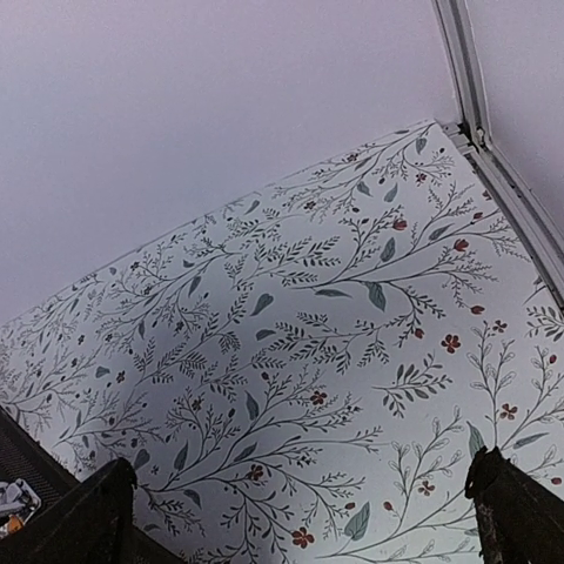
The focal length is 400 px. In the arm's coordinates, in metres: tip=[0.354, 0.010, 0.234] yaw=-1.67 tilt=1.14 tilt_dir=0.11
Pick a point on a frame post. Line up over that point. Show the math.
Frame post: pixel (531, 212)
Where the gripper would land: (424, 513)
Gap right in the picture: about 0.180 m
Gap up in the picture: about 0.294 m
Picture right, in the arm's axes = (cos(yaw), sin(yaw)) = (cos(-1.67), sin(-1.67)) = (-0.099, -0.995)
Picture up, in the arm's axes = (-sin(yaw), cos(yaw)) = (0.995, -0.099)
Move = gap right * picture right + gap up * picture up = 0.180 * (-0.099, -0.995) + 0.294 * (0.995, -0.099) = (0.275, -0.208) m
New position = tip + move = (0.354, 0.010) + (0.275, -0.208) = (0.629, -0.198) m
Length of the move = sqrt(0.275^2 + (-0.208)^2) = 0.345 m
Lined up before moving (within 0.02 m)? 0.345 >= 0.02, so no
